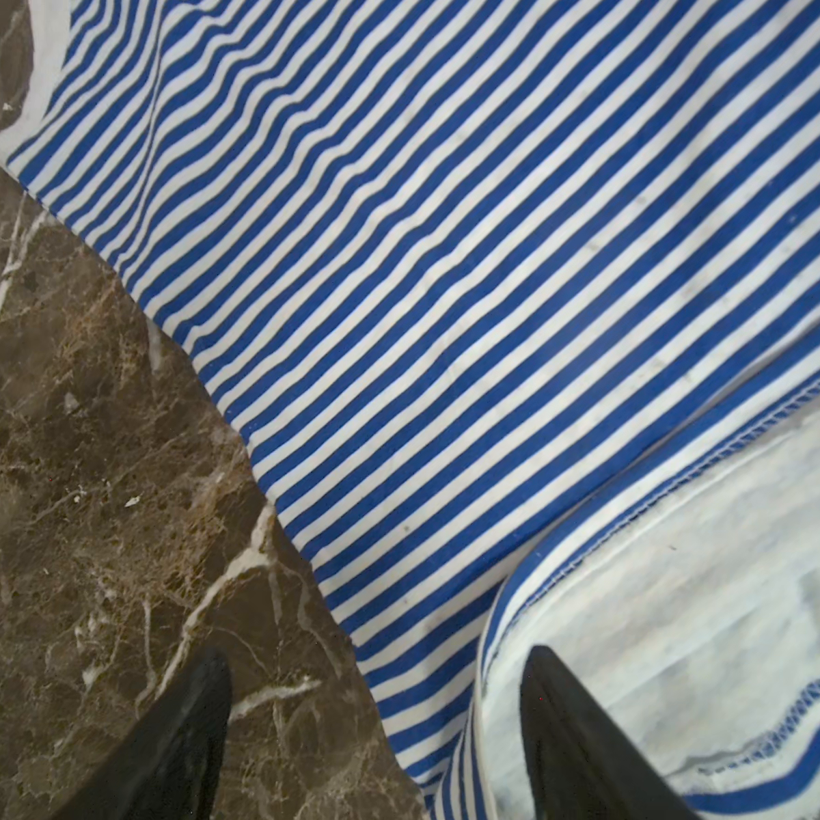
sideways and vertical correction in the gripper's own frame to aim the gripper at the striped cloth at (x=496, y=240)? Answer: right 4 centimetres; up 7 centimetres
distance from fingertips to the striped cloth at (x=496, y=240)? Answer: 12 centimetres
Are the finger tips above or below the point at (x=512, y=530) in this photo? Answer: below
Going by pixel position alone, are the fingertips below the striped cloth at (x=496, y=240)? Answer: yes
